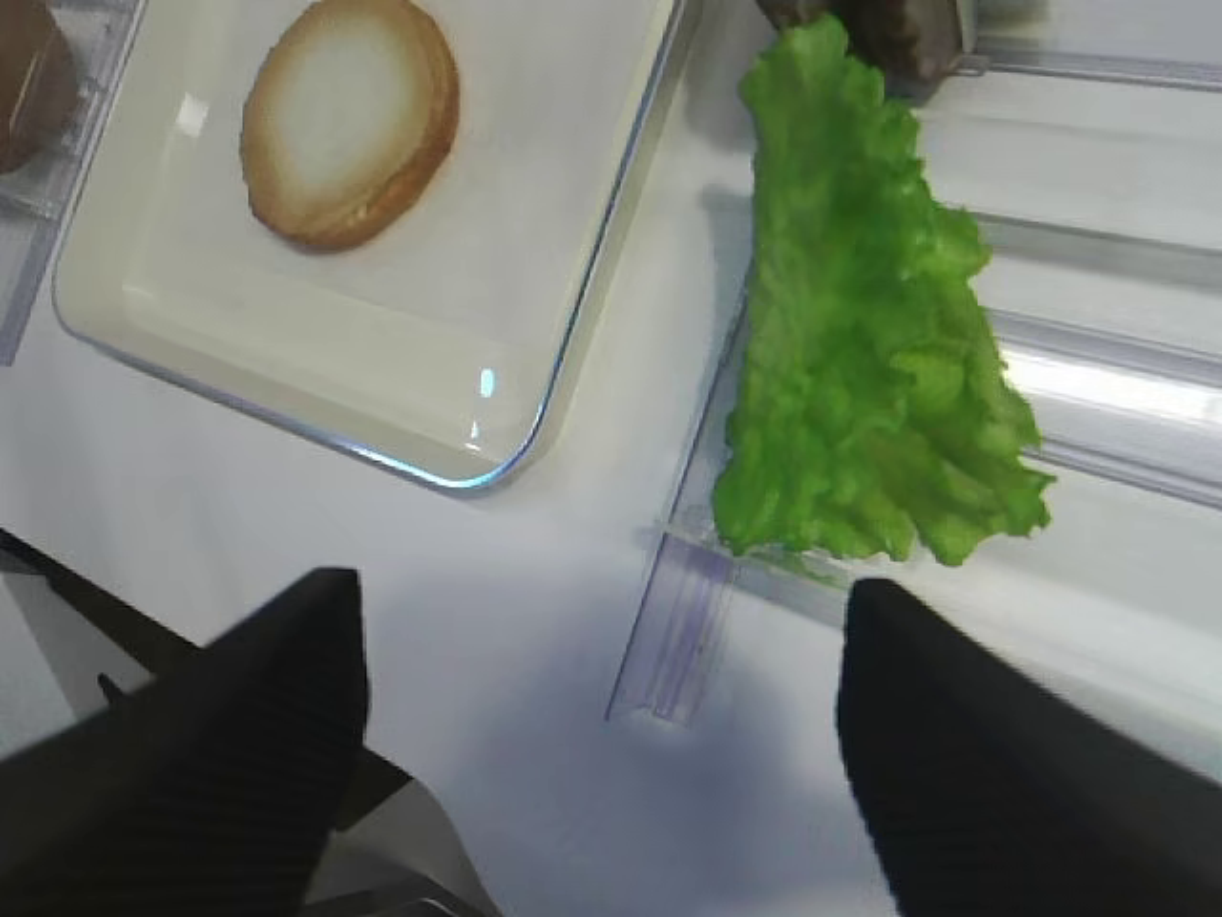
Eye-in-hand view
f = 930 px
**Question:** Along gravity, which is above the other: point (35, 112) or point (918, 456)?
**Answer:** point (918, 456)

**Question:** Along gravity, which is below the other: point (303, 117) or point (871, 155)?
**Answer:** point (303, 117)

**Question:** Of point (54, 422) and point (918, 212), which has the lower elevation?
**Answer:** point (54, 422)

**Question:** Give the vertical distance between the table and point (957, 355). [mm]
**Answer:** 81

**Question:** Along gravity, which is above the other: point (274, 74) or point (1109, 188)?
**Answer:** point (274, 74)

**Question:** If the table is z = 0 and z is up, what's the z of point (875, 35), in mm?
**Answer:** 54

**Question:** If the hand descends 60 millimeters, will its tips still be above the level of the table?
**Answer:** yes

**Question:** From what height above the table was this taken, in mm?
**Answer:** 261

